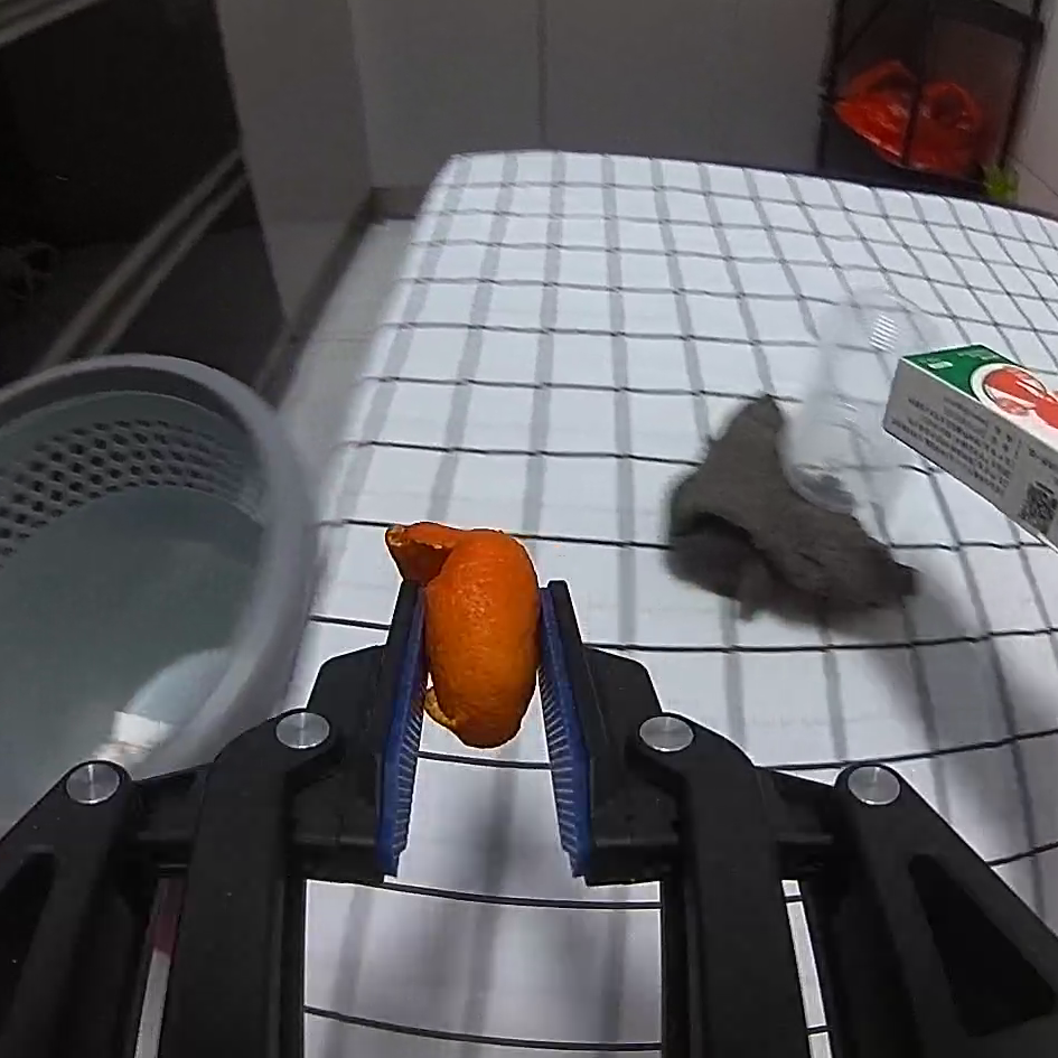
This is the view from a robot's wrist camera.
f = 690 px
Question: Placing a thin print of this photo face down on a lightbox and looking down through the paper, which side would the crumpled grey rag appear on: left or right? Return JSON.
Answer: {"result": "left"}

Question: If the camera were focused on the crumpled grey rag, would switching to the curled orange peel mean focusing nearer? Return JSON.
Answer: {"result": "yes"}

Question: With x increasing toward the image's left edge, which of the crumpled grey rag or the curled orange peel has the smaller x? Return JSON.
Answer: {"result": "the crumpled grey rag"}

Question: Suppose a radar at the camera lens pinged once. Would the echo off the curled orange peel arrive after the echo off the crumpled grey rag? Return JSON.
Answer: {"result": "no"}

